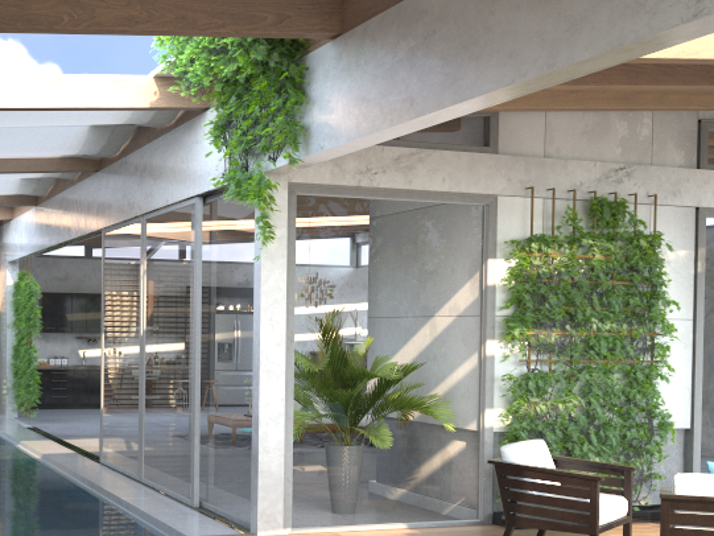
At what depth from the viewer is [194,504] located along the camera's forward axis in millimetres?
10044

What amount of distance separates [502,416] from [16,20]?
4.92 meters

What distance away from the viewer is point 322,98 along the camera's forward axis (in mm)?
7774

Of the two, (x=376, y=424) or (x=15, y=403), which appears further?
(x=15, y=403)

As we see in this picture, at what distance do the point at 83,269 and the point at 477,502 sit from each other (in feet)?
50.5

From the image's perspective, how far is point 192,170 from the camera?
33.9 feet

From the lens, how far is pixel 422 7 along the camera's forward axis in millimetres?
6579

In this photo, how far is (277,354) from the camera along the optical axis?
28.7 feet

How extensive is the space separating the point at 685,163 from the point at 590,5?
5.56 metres

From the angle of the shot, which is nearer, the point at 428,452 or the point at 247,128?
the point at 247,128

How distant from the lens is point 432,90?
6.45 m

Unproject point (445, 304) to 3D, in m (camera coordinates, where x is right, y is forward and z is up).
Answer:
(0.70, 9.44, -0.29)

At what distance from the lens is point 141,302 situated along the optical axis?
11816mm

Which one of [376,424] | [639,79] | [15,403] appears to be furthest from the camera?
[15,403]

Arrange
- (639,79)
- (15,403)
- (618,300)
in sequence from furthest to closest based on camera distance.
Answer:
(15,403)
(618,300)
(639,79)

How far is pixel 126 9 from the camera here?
700cm

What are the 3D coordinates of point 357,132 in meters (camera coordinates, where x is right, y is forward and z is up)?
(-0.01, 7.28, 0.82)

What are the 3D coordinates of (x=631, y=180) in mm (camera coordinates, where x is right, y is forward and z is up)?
(2281, 10184, 720)

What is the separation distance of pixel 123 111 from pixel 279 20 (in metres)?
3.52

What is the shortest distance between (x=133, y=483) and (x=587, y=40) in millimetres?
7796

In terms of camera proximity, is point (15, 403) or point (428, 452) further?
point (15, 403)

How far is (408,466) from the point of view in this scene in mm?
9234

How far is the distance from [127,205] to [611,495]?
627 centimetres
